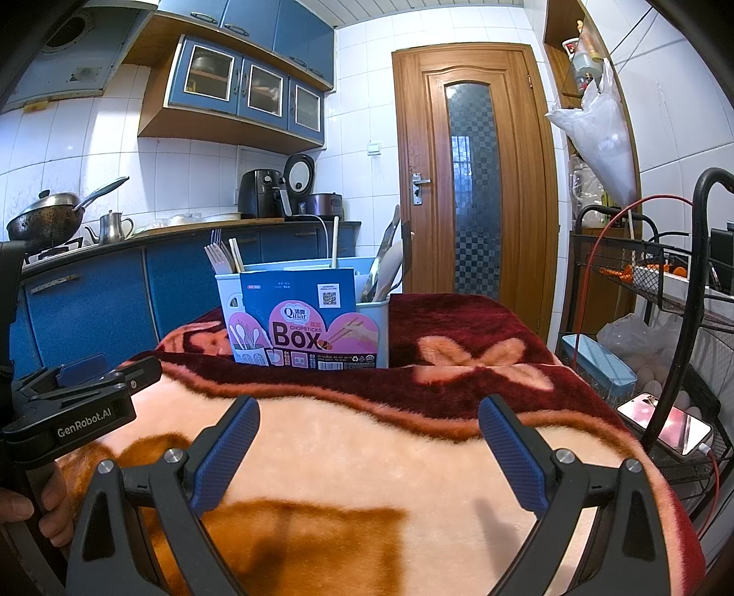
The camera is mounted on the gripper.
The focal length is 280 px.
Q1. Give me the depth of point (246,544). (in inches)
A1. Approx. 3.8 inches

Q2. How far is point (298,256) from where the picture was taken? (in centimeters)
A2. Approx. 119.7 centimeters

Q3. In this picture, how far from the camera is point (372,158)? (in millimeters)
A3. Approx. 1462 millimeters

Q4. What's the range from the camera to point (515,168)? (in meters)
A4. Approx. 1.152 meters

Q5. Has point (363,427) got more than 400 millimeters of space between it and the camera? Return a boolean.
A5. False

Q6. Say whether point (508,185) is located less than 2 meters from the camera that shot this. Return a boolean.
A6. True

